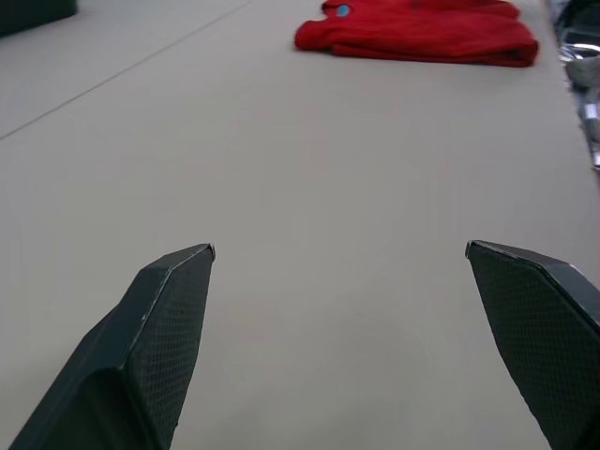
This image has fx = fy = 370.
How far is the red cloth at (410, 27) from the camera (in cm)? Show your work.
Actual size ~ 21.8 cm
Edges: (308, 21), (530, 35)
Size in pixels = sqrt((530 - 308)**2 + (35 - 21)**2) = 222 px
Distance from the camera = focal length * actual size / size in pixels = 370 * 21.8 / 222 = 36.3 cm
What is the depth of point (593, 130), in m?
0.284
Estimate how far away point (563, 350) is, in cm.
6.5
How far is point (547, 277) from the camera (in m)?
0.069
